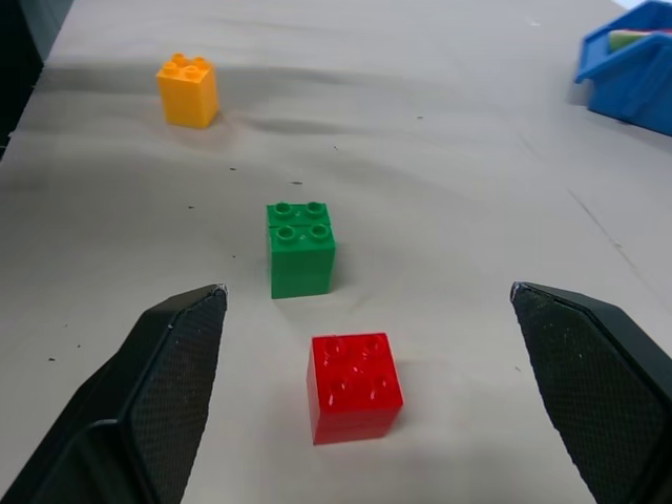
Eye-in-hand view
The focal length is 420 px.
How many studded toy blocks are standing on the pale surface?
There are three studded toy blocks on the surface.

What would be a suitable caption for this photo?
Red, green and orange toy blocks stand on a pale surface in front of a gripper's black fingers.

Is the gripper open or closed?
It is open.

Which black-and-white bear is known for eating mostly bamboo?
The giant panda is known for eating mostly bamboo.

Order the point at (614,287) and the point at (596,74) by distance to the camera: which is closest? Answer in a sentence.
Of the point at (614,287) and the point at (596,74), the camera is closer to the point at (614,287).

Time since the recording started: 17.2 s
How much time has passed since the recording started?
17.2 seconds have passed since the recording started.

